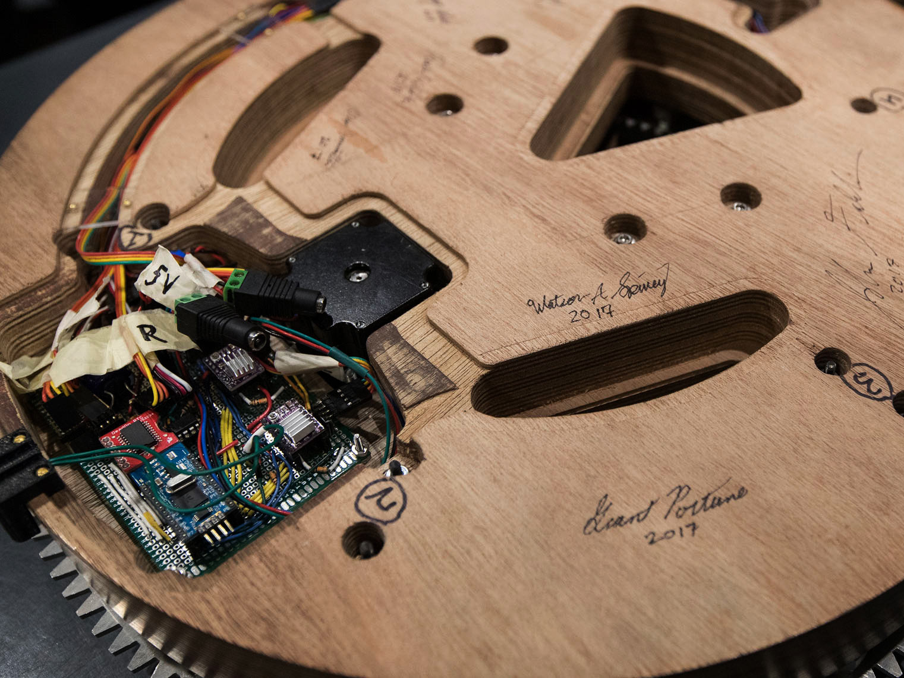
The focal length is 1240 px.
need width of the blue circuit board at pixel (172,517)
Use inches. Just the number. 0.8
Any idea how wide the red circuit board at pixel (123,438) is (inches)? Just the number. 0.6
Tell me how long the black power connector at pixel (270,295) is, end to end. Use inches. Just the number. 1.5
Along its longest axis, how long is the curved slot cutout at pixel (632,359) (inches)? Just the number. 4.9
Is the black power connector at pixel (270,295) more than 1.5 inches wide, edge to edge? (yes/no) no
